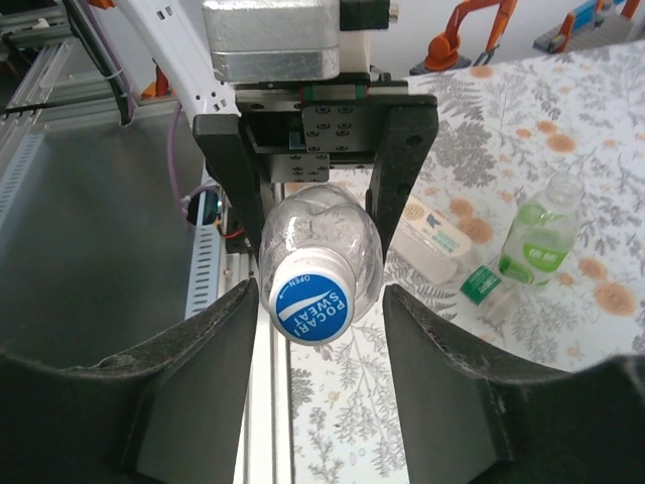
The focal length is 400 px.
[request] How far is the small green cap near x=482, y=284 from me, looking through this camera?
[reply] Roughly 43.5cm.
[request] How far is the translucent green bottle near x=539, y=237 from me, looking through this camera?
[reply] Roughly 38.9cm.
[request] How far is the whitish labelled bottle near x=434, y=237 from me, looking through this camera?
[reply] Roughly 45.6cm.
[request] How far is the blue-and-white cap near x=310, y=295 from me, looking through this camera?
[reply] Roughly 13.0cm.
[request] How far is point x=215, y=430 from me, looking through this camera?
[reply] Roughly 9.1cm.
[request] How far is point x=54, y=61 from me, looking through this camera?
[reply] Roughly 93.8cm.
